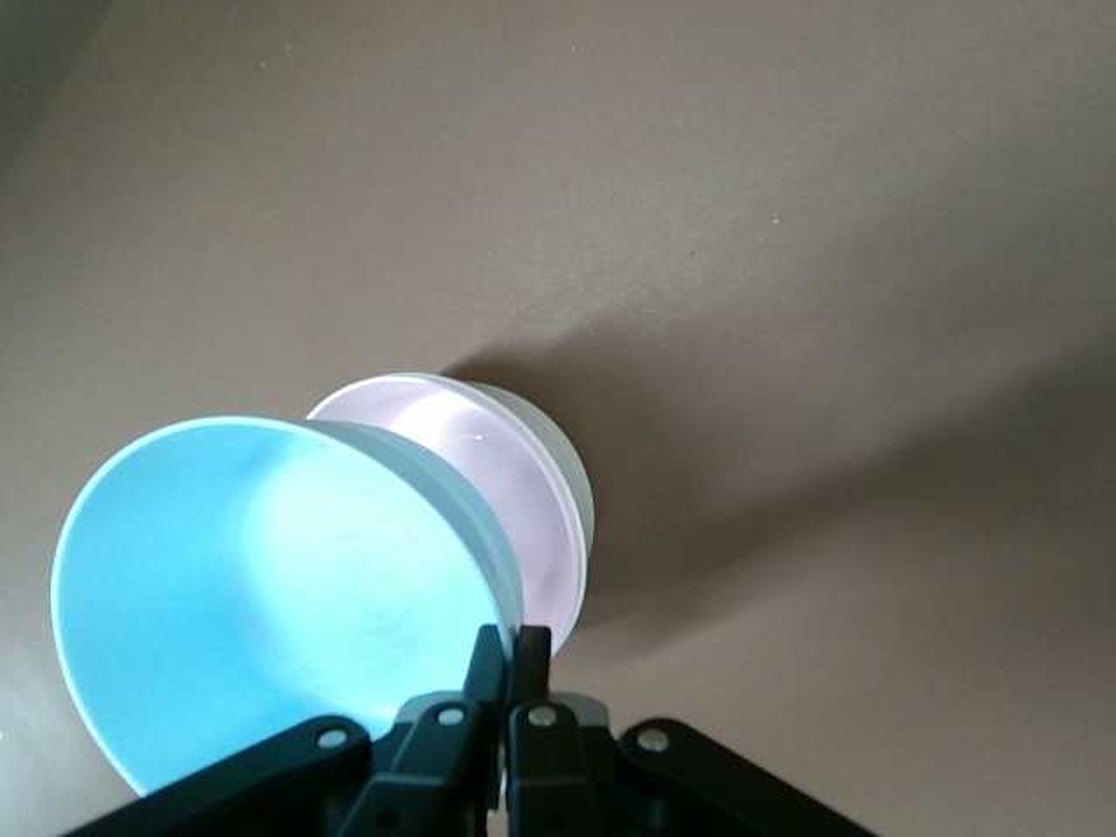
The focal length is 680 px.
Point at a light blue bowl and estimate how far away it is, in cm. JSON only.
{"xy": [265, 574], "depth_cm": 18.8}
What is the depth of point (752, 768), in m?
0.103
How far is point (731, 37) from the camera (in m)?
0.212
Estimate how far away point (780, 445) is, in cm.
23.2
